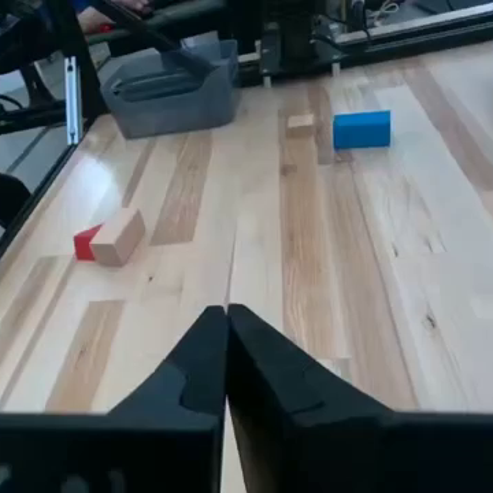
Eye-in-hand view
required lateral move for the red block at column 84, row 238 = left
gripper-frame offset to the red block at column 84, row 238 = 0.113 m left, then 0.096 m down, then 0.341 m forward
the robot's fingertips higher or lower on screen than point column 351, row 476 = higher
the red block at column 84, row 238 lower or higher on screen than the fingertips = higher
